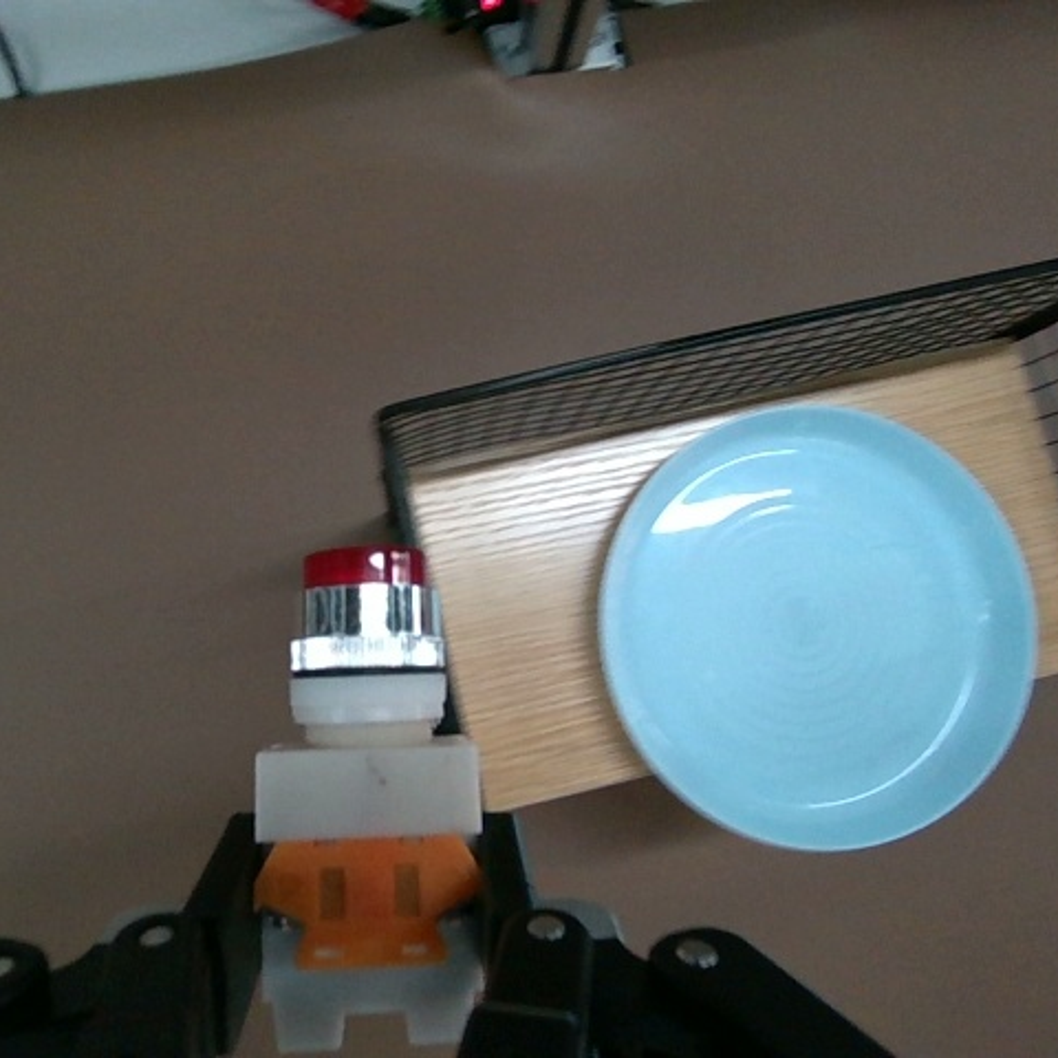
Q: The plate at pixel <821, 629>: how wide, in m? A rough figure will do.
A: 0.19 m
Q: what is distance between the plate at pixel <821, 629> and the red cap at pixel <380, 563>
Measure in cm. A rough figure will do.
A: 29 cm
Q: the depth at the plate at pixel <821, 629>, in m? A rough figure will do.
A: 0.38 m
